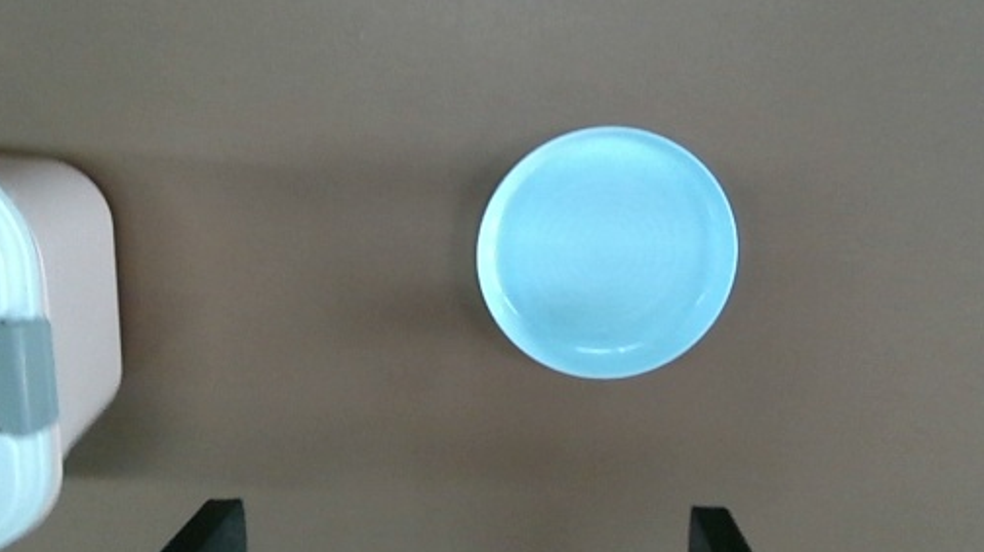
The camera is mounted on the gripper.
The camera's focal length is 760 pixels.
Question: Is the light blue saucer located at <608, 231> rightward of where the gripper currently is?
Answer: yes

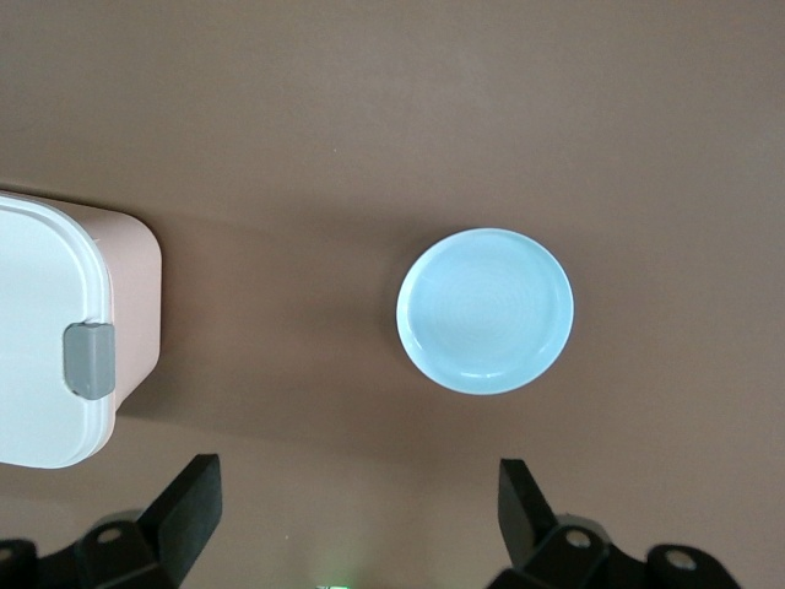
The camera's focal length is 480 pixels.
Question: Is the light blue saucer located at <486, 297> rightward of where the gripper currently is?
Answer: yes

